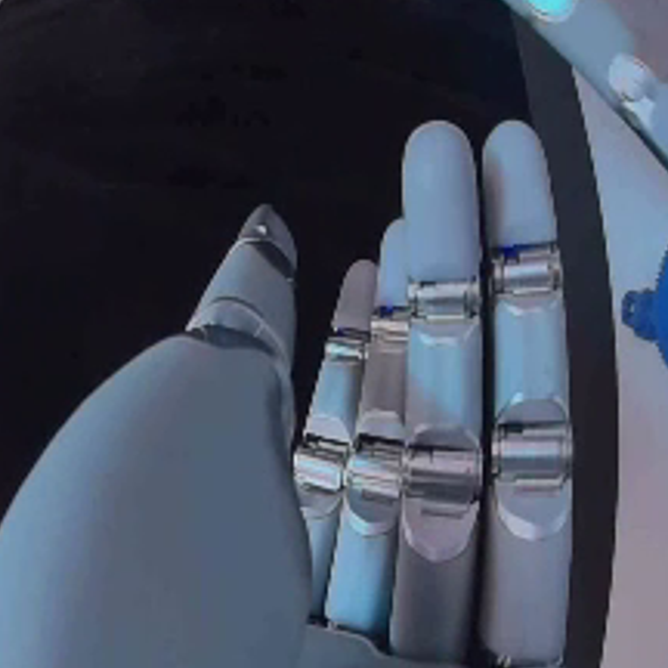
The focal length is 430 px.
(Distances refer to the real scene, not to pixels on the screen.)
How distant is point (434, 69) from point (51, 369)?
799 millimetres

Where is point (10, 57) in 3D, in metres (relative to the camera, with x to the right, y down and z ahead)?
(-0.885, -0.675, 0.873)

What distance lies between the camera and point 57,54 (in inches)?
33.14

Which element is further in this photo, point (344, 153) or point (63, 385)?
point (344, 153)

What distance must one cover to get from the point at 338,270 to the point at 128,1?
2.892 feet

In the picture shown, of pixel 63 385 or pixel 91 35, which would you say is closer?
pixel 63 385

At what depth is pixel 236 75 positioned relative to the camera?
750 millimetres

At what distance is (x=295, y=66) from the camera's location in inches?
29.67

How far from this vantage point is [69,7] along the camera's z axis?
3.042 ft

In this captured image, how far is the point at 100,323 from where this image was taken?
571 mm

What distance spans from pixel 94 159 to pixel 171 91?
0.189 metres

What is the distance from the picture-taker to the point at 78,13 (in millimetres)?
905

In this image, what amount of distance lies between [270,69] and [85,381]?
0.571 m

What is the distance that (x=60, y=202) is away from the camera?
660 millimetres

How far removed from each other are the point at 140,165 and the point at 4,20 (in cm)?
100.2

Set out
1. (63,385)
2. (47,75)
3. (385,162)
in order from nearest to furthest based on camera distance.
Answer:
(63,385) → (385,162) → (47,75)

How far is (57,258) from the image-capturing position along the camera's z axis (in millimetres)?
617

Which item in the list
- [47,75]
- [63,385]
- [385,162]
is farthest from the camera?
[47,75]

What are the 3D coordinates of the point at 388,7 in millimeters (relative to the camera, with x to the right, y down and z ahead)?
(139, -565, 826)

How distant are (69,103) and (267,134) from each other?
0.491 meters

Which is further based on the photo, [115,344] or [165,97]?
[165,97]

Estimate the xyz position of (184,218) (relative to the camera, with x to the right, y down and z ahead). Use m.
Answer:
(-0.235, -0.152, 0.633)

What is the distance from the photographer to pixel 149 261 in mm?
607
